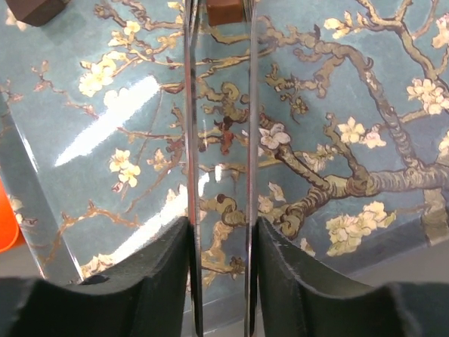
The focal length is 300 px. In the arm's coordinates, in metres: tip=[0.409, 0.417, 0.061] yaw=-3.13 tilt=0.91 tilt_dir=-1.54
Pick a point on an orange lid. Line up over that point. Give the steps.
Orange lid: pixel (2, 223)
Spot straight below the gripper: (224, 218)
Gap right in the image ≈ -0.143 m
Gap up in the image ≈ -0.005 m
Image right, in the arm's axes = (cos(yaw), sin(yaw)) = (cos(-3.13), sin(-3.13)) = (-1.000, -0.012)
Image up, in the arm's axes = (-sin(yaw), cos(yaw)) = (0.012, -1.000)
Move = gap right × image right + gap up × image up = -0.143 × (-1.000, -0.012) + (-0.005) × (0.012, -1.000) = (0.143, 0.007) m
New position = tip + move = (0.409, 0.417) + (0.143, 0.007) = (0.552, 0.424) m
Length of the move = √(0.143² + 0.007²) = 0.143 m
Lined up already (within 0.02 m)? 0.143 ≥ 0.02, so no
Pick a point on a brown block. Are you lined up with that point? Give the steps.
Brown block: pixel (223, 11)
Spot straight below the gripper: (224, 218)
Gap right in the image ≈ -0.002 m
Gap up in the image ≈ 0.121 m
Image right, in the arm's axes = (cos(yaw), sin(yaw)) = (cos(-3.13), sin(-3.13)) = (-1.000, -0.012)
Image up, in the arm's axes = (-sin(yaw), cos(yaw)) = (0.012, -1.000)
Move = gap right × image right + gap up × image up = -0.002 × (-1.000, -0.012) + 0.121 × (0.012, -1.000) = (0.003, -0.121) m
New position = tip + move = (0.409, 0.417) + (0.003, -0.121) = (0.412, 0.296) m
Length of the move = √(0.003² + (-0.121)²) = 0.121 m
Lined up (within 0.02 m)? 0.121 ≥ 0.02, so no
